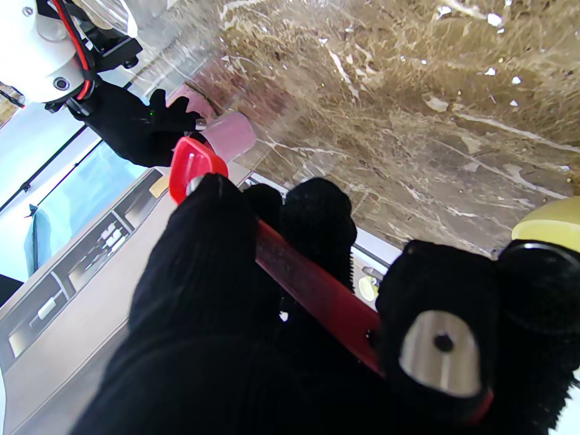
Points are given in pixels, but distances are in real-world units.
dist the spot at (538, 217) to the spot at (530, 185): 0.052 m
farther of the spot at (529, 190) and the spot at (339, 172): the spot at (339, 172)
the spot at (498, 202) / the spot at (339, 172) distance: 0.188 m
depth diff the spot at (385, 83) - the spot at (538, 217): 0.051 m
the spot at (498, 202) distance from lens: 0.246 m
the spot at (509, 180) z-depth: 0.218 m
the spot at (530, 185) observed depth: 0.208 m
spatial distance the spot at (385, 83) to the spot at (529, 190): 0.119 m
